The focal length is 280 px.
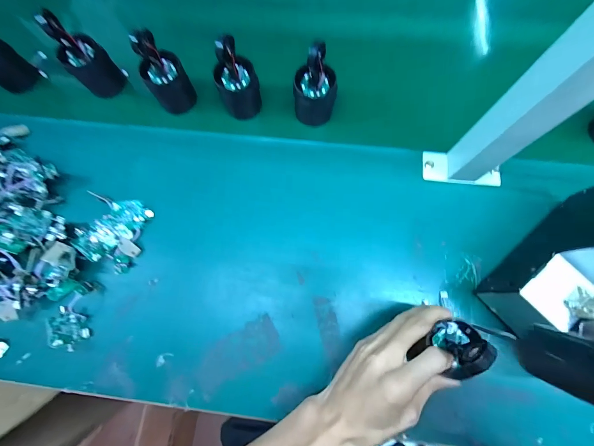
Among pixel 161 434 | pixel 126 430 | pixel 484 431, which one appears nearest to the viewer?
pixel 484 431

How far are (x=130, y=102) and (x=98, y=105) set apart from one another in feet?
0.161

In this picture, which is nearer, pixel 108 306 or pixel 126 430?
pixel 108 306

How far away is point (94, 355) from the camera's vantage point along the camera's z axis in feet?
1.117

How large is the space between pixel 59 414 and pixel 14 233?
0.247 m

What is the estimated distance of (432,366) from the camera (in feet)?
0.756

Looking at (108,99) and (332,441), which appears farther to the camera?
(108,99)

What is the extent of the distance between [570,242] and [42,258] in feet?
2.005

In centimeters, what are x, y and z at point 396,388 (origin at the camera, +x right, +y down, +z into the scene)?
(7.8, 13.0, 22.3)

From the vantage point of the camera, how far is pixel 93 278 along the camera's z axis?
352 mm

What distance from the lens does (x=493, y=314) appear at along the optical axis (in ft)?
1.067

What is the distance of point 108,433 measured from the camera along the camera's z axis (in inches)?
19.33

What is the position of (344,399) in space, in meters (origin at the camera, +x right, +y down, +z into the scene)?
(0.042, 0.157, 0.252)

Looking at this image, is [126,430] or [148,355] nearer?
[148,355]

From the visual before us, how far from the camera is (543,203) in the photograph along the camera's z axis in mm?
362

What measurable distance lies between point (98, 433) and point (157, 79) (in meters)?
0.551

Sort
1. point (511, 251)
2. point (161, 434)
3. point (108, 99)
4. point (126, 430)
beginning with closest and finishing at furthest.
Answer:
point (511, 251), point (108, 99), point (126, 430), point (161, 434)

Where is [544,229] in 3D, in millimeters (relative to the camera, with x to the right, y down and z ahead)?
(308, 8, 353)

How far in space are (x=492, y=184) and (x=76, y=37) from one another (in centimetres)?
58.3

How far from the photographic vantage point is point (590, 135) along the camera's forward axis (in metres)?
0.398

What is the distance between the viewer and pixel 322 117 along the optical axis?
1.260ft

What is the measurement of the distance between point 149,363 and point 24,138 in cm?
36.5

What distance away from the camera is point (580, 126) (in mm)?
411
